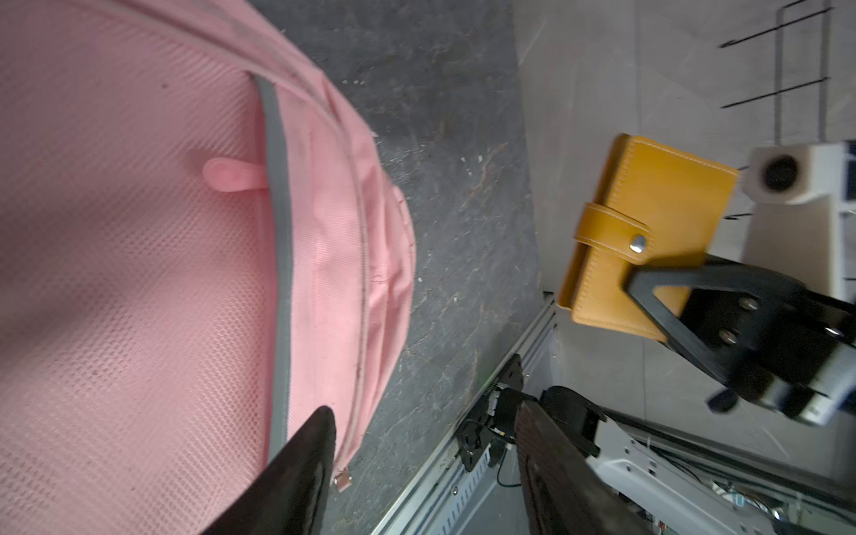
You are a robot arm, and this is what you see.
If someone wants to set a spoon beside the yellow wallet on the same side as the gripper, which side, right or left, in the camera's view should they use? left
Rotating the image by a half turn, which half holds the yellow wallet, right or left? left
